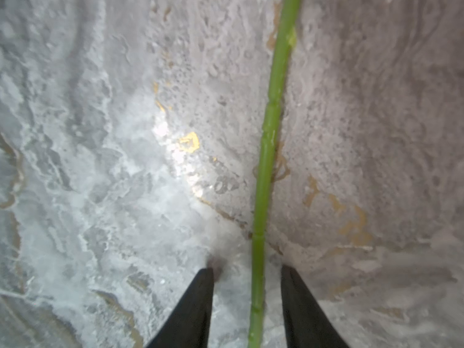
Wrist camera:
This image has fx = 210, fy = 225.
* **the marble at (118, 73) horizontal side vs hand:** left
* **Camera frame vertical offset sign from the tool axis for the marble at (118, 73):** up
